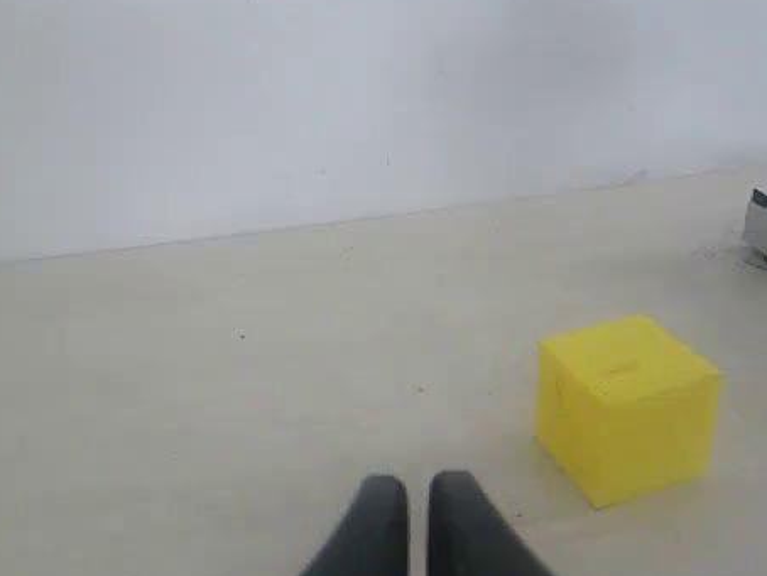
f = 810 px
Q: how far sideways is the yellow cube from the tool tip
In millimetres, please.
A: 101 millimeters to the right
